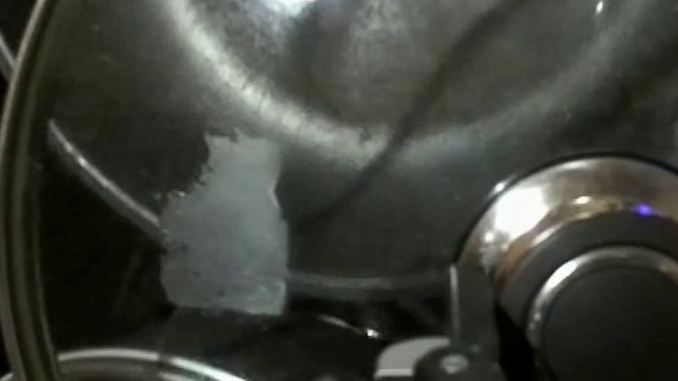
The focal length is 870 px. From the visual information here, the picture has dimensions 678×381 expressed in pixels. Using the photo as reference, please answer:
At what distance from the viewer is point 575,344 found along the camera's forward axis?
0.480ft

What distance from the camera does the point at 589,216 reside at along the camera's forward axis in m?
0.150

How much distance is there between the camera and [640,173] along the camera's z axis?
15.6 centimetres

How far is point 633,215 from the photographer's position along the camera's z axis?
0.148m

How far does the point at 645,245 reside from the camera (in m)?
0.146

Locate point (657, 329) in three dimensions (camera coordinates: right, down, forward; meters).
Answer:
(0.055, 0.024, 0.145)

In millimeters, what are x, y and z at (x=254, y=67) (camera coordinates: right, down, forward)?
(-28, -41, 304)

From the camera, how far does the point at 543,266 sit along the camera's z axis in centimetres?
14.8

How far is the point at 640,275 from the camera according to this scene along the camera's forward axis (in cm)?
14.5

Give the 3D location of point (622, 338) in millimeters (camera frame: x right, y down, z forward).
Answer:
(49, 26, 145)

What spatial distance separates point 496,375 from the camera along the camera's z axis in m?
0.120

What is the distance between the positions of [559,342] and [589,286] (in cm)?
1.1

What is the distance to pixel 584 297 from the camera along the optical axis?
146 mm
